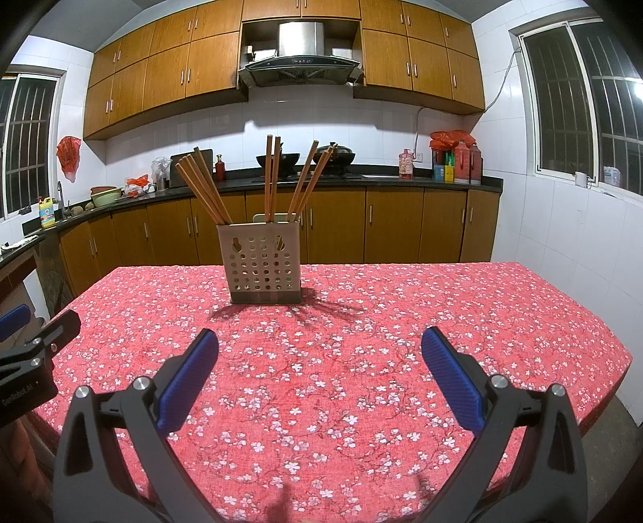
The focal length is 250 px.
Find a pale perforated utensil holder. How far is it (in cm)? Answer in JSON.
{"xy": [260, 255], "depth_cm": 39.0}
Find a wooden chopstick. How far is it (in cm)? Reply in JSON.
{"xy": [206, 171], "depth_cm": 31.3}
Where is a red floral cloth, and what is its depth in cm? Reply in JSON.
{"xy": [320, 414], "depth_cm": 21.8}
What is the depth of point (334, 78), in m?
1.579
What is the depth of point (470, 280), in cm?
50.0
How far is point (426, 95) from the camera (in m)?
1.519
